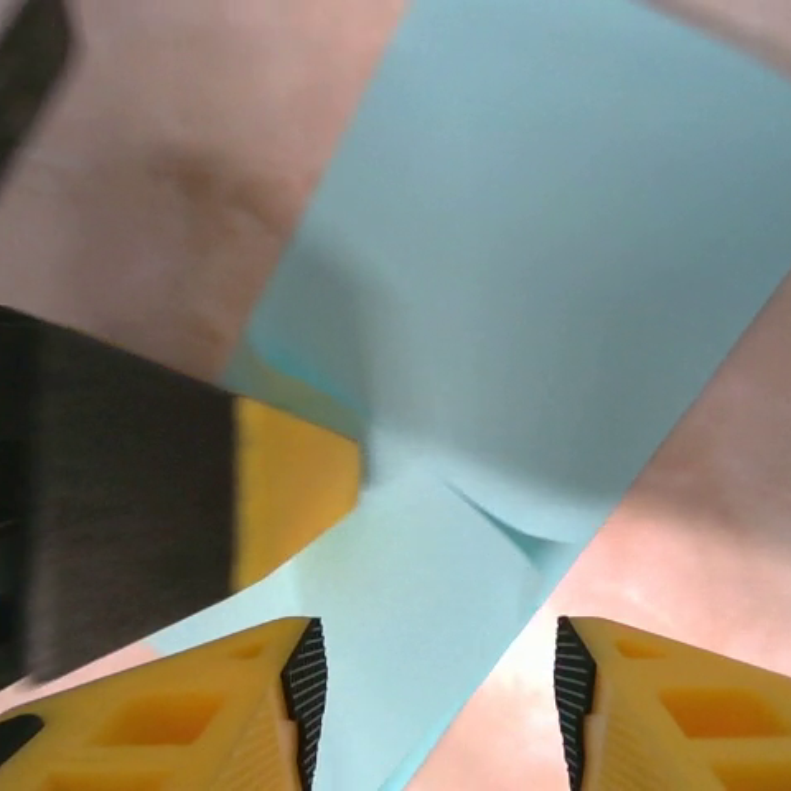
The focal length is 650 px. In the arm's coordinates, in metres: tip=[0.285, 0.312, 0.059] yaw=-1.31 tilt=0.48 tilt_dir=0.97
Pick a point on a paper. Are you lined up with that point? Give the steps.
Paper: pixel (421, 592)
Spot straight below the gripper: (516, 540)
Offset right in the picture ≈ -0.023 m
Offset up in the picture ≈ -0.015 m
Picture right, in the arm's axes = (cos(yaw), sin(yaw)) = (cos(-1.31), sin(-1.31)) = (0.258, -0.966)
Picture up, in the arm's axes = (-sin(yaw), cos(yaw)) = (0.966, 0.258)
Move = offset right × picture right + offset up × picture up = -0.023 × (0.258, -0.966) + (-0.015) × (0.966, 0.258) = (-0.020, 0.018) m
Target = tip + move = (0.285, 0.312) + (-0.020, 0.018) = (0.265, 0.330) m
Length of the move = √((-0.020)² + 0.018²) = 0.027 m
Lined up (within 0.02 m)? 0.027 ≥ 0.02, so no
